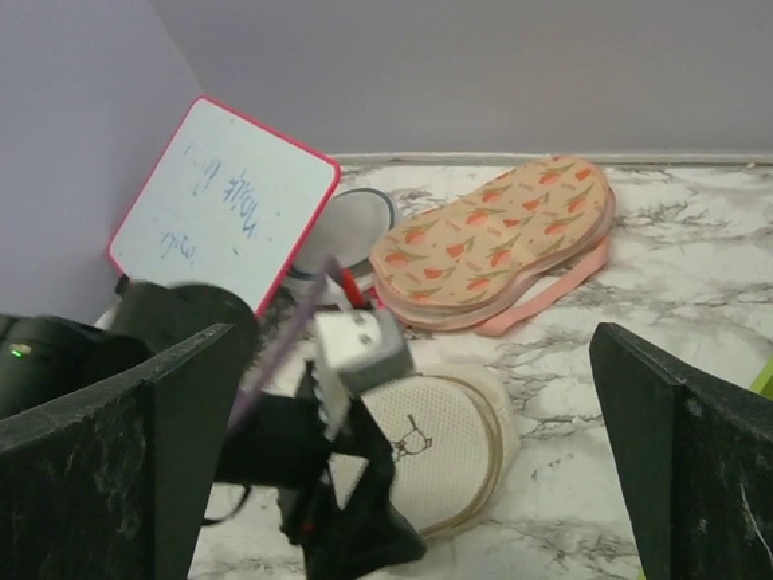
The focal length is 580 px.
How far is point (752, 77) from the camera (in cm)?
68.4
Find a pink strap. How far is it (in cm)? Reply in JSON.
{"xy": [595, 261], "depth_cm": 66.3}
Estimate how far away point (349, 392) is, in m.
0.325
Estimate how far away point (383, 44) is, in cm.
84.5
